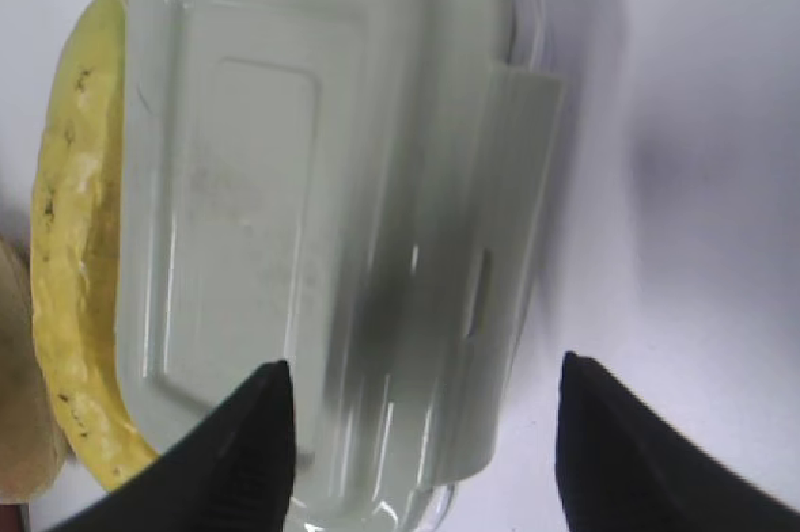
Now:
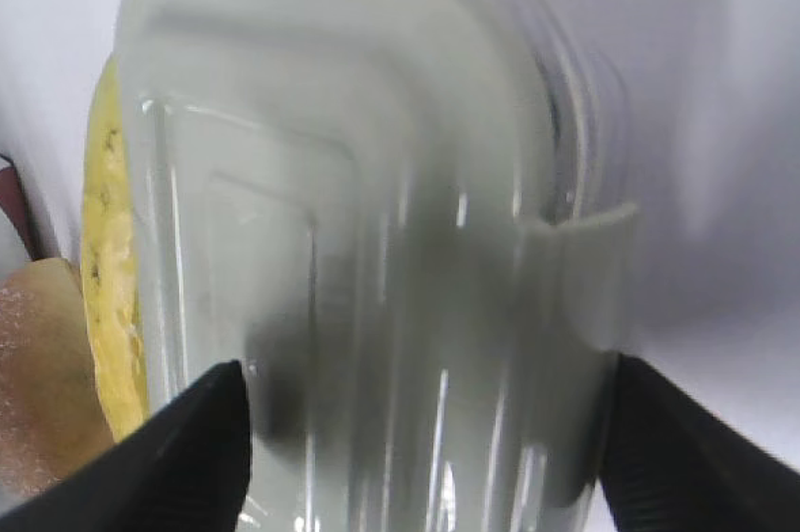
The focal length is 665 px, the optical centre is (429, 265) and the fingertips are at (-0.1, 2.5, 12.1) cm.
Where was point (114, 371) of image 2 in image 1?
[58, 309]
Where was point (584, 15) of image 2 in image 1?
out of view
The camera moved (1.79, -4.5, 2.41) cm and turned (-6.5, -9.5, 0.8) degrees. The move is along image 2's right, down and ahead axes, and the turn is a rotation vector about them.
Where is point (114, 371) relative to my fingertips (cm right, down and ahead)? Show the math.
Same point in image 1: (58, 309)
Lens distortion: small
Corrected for the turn = (58, 309) rotated by (6.5, 9.5, -0.8) degrees = (192, 237)
Shift in y = 237 - 371 = -134 px
Pixels from centre = 237 - 265 = -28 px
Depth = (focal length * move down - pixels from centre * move ahead) / shift = (665 * (-4.5) - (-28) * 2.41) / (-134) = (-2992.5 - (-67.48)) / (-134) = -2925.02 / (-134) = 21.8 cm
Right of the camera = (x - centre x) * depth / focal length = (114 - 429) * 21.8 / 665 = -10.3 cm
Down from the camera = (y - centre y) * depth / focal length = (371 - 265) * 21.8 / 665 = 3.5 cm
Offset = (right, down, depth) - fingertips = (-10.3, 3.5, 21.8) - (-0.1, 2.5, 12.1) = (-10.2, 1.0, 9.7) cm
Would the fingertips close on that exact spot? no
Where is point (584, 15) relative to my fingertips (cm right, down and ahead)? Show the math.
Same point in image 1: out of view, so can't triangulate
Depth by eye: about 12.8 cm
Right of the camera = (x - centre x) * depth / focal length = (584 - 429) * 12.8 / 665 = 3.0 cm
Down from the camera = (y - centre y) * depth / focal length = (15 - 265) * 12.8 / 665 = -4.8 cm
Offset = (right, down, depth) - fingertips = (3.0, -4.8, 12.8) - (-0.1, 2.5, 12.1) = (3.1, -7.3, 0.7) cm
Would the fingertips close on that exact spot? no
